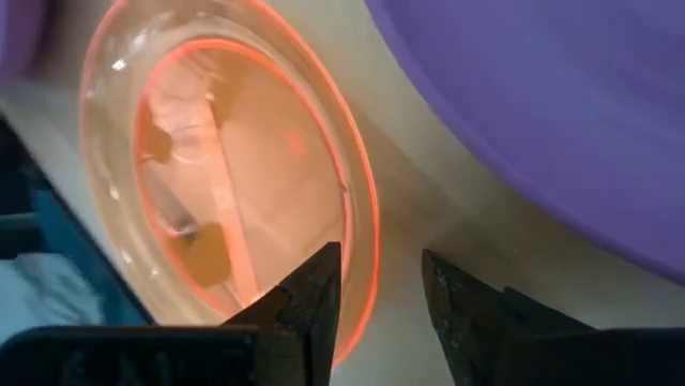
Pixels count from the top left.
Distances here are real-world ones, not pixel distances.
Q1. Could you work out the distance between point x=508, y=102 and point x=655, y=26?
A1. ~0.03 m

Q2. Does point x=349, y=318 lie farther from the camera than point x=197, y=308?
A2. nope

Q3. Depth order question: does point x=655, y=26 come after point x=228, y=253 going away from the camera?
A3. nope

Q4. Need depth of point x=546, y=72 from the camera.
A4. ~0.07 m

Q5. Tell me the distance from the viewpoint to point x=508, y=102.
A5. ~0.08 m

